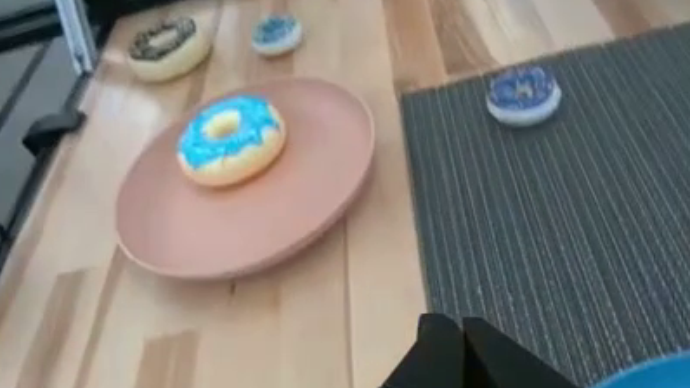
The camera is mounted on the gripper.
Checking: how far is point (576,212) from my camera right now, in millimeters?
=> 316 millimeters or so.
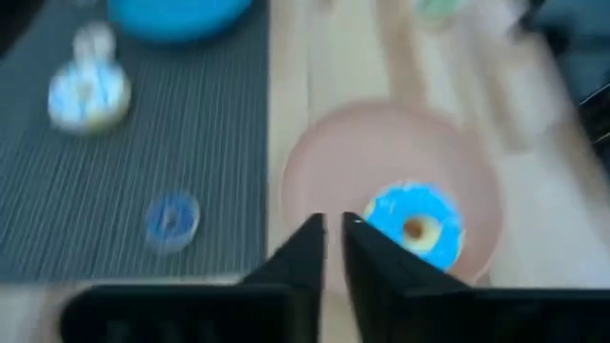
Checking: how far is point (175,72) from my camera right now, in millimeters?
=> 377 millimeters or so.
